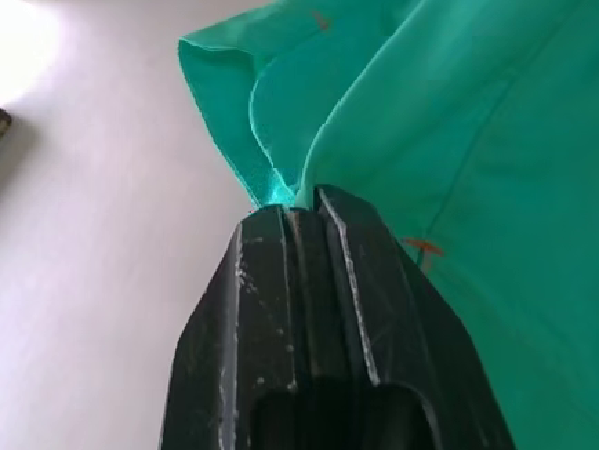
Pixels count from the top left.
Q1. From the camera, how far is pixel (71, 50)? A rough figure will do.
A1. I'd estimate 30 cm.

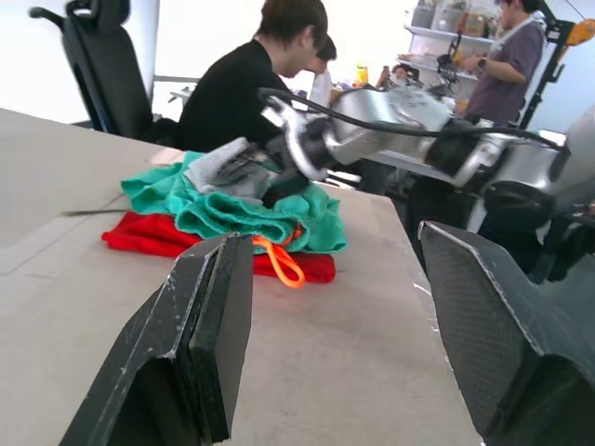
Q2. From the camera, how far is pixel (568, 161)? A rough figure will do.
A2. I'd estimate 31 cm.

